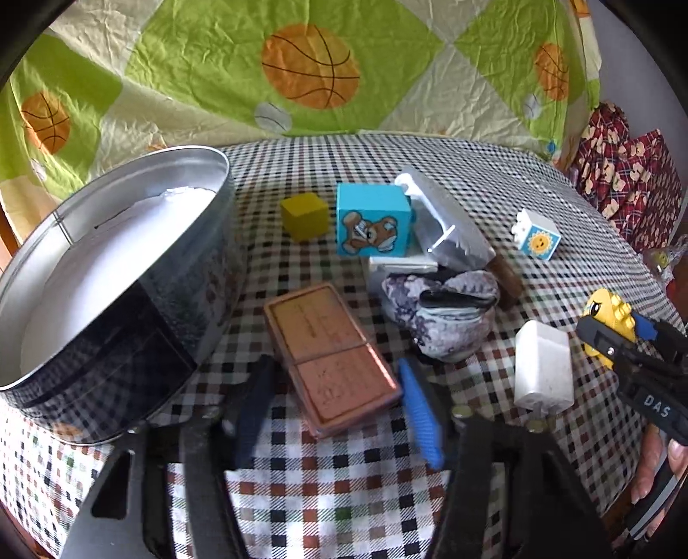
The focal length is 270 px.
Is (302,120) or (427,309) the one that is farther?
(302,120)

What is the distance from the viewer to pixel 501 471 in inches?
3.38

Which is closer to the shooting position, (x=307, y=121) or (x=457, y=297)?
(x=457, y=297)

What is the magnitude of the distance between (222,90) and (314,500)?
19.10 inches

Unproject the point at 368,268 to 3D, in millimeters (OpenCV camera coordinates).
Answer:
(18, -14, 147)

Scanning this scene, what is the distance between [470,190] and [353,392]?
286 mm

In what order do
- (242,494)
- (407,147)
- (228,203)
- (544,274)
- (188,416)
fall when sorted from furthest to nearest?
(407,147)
(544,274)
(228,203)
(188,416)
(242,494)

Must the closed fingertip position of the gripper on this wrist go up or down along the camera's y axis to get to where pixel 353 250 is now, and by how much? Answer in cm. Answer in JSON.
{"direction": "up", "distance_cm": 5.9}

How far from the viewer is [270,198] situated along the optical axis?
9.50 inches

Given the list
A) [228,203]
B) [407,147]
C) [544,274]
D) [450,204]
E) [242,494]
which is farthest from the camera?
[407,147]

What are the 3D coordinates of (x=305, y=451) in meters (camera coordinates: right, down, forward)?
(-0.013, 0.069, 0.100)

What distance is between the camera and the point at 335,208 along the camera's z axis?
227 mm

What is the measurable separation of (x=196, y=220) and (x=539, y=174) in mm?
581

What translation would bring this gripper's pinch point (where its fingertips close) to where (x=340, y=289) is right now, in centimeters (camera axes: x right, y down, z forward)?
(0.3, -3.8, 3.3)

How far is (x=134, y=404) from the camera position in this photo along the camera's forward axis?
0.298 feet

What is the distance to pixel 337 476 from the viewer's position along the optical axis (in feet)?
0.303

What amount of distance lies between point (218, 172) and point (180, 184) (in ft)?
0.260

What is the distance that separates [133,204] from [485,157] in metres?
0.555

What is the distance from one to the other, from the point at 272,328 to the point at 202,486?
8.4 cm

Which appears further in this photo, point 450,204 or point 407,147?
point 407,147

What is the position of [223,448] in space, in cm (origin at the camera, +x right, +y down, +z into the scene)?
(-3.3, 4.5, 6.1)

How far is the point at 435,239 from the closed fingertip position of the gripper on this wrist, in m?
0.085

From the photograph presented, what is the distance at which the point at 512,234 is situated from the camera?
0.217 metres

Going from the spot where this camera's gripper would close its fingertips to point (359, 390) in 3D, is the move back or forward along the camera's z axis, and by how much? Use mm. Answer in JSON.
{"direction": "back", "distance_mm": 28}

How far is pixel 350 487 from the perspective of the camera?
0.289 ft

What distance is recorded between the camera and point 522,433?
0.058 m

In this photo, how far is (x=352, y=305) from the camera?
0.509ft
